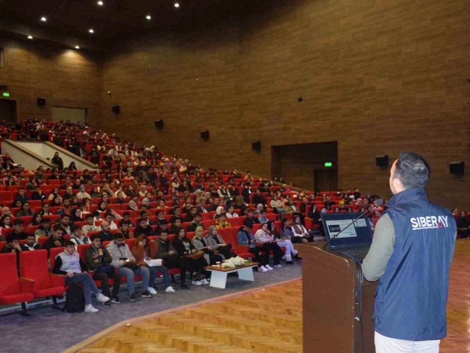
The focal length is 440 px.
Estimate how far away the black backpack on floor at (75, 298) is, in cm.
508.2
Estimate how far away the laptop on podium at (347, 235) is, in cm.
249.2
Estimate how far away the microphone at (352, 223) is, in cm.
230.5
